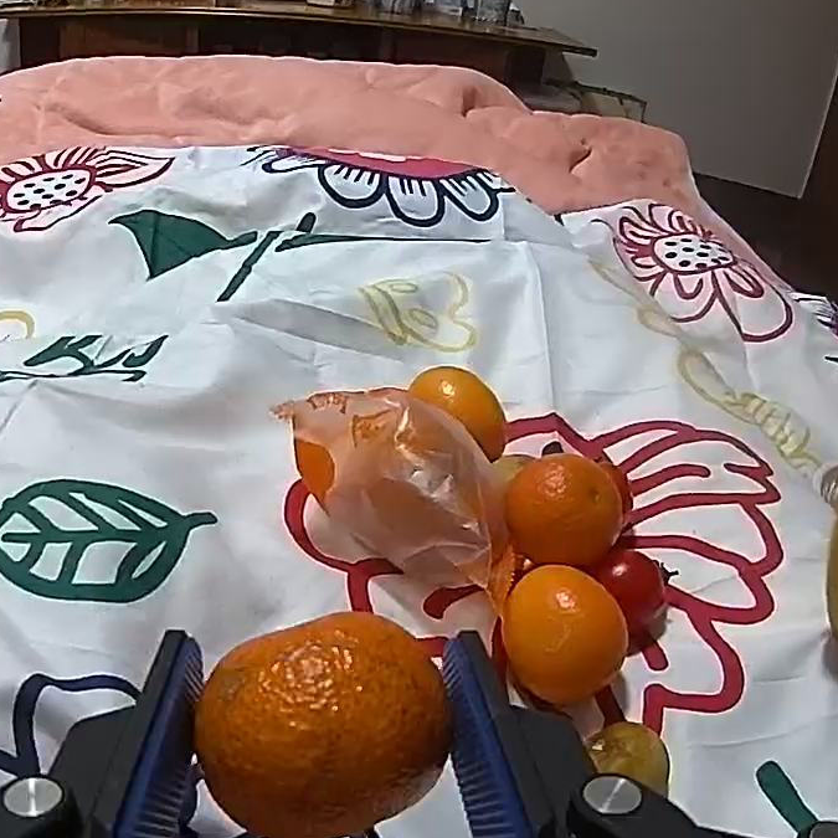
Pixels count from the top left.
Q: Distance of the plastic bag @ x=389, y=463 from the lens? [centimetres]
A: 22 centimetres
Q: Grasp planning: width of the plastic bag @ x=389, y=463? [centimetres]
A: 5 centimetres
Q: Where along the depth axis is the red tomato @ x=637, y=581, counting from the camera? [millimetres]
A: 229 millimetres
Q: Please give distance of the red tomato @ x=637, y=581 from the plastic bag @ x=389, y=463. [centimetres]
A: 9 centimetres
